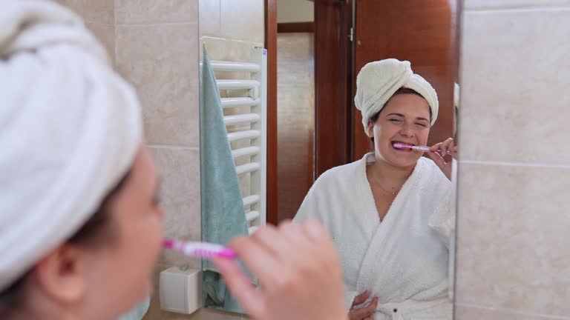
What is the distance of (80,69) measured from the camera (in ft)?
1.70

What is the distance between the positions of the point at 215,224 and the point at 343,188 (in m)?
0.32

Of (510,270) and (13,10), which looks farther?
(510,270)

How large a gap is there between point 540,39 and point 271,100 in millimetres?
520

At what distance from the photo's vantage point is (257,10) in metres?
1.26

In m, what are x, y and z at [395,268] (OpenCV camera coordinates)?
(0.20, 0.20, 1.12)

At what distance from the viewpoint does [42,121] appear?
0.48 m

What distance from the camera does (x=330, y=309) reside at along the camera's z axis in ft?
2.14

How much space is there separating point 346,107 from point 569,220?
421 millimetres

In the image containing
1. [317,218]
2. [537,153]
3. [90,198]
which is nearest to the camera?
[90,198]

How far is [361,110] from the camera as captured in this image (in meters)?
1.12

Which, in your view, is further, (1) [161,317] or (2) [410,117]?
(1) [161,317]

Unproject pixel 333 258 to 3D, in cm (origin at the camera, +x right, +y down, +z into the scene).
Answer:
(5, 11, 65)

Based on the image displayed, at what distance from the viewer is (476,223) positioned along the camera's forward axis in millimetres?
1056

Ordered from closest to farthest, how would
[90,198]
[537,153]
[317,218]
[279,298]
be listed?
[90,198], [279,298], [537,153], [317,218]

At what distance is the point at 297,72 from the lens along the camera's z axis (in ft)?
3.93

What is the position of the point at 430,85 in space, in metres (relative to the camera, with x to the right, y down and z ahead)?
(0.25, -0.13, 1.06)

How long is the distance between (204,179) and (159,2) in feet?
1.31

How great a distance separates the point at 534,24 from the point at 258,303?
2.18 feet

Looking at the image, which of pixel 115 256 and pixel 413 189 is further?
pixel 413 189

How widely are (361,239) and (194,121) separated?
455 millimetres

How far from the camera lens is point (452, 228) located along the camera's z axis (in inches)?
42.1

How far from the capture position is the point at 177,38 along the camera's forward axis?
1.32 meters
